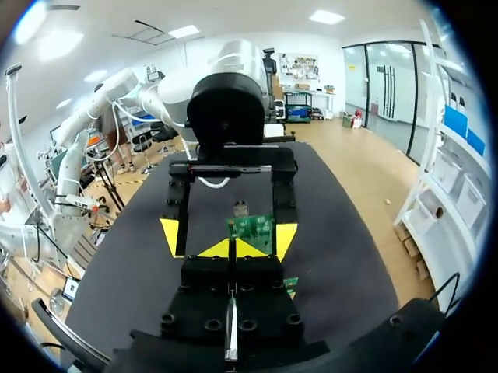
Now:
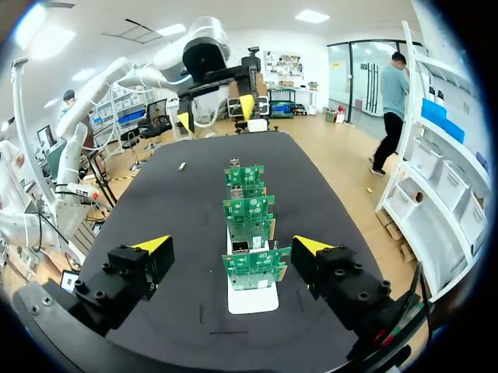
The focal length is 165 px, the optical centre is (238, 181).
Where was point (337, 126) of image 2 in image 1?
[354, 131]
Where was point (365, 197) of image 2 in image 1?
[383, 210]
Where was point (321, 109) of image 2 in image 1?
[338, 113]
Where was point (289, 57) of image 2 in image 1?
[304, 60]
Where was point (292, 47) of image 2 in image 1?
[308, 49]
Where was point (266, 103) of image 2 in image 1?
[282, 107]
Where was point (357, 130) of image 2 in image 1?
[374, 136]
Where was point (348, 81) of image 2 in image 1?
[364, 85]
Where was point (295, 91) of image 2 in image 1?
[311, 94]
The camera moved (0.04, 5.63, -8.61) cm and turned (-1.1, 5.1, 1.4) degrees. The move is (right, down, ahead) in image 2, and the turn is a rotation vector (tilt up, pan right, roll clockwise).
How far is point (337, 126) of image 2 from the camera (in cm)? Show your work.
Same point in image 1: (354, 131)
Lens distortion: too large to triangulate
Estimated depth ≈ 304.3 cm
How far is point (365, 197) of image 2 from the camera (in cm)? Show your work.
Same point in image 1: (383, 210)
Lens distortion: too large to triangulate
Estimated depth ≈ 129.8 cm
